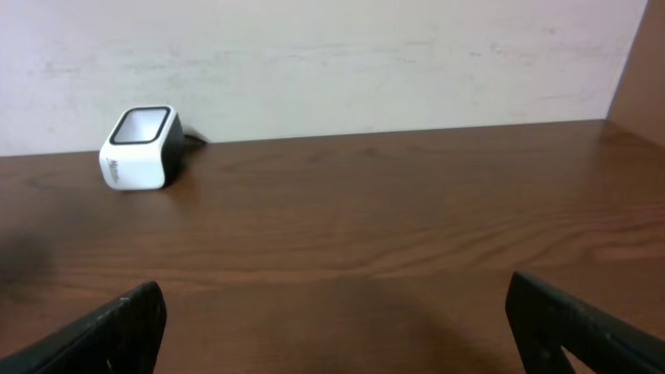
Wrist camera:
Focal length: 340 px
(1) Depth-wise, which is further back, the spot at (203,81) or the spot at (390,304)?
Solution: the spot at (203,81)
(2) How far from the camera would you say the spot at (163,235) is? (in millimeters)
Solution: 388mm
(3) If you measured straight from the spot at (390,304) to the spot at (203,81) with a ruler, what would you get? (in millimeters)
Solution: 459mm
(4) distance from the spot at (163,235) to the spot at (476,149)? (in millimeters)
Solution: 462mm
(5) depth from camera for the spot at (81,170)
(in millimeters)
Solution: 540mm
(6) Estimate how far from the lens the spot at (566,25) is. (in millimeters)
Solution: 524mm
